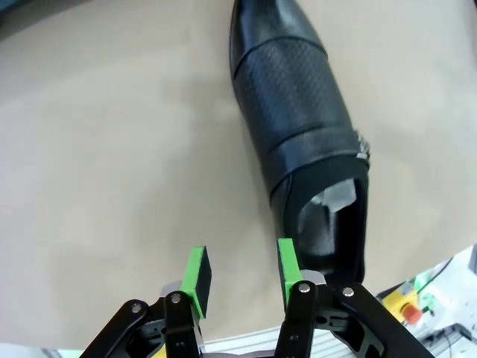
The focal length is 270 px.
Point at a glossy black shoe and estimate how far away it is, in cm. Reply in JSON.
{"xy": [311, 153], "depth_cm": 16.9}
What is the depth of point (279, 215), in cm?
19.1
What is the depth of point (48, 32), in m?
0.186
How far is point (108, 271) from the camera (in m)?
0.258
